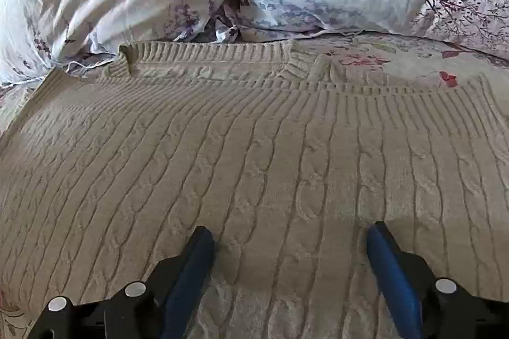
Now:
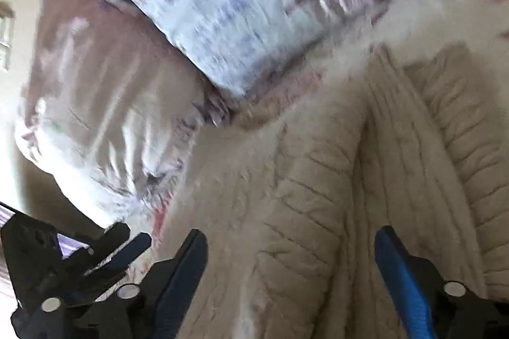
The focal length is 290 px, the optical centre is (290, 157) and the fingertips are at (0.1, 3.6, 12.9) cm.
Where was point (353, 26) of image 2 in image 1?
[419, 45]
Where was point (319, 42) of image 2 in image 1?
[380, 34]
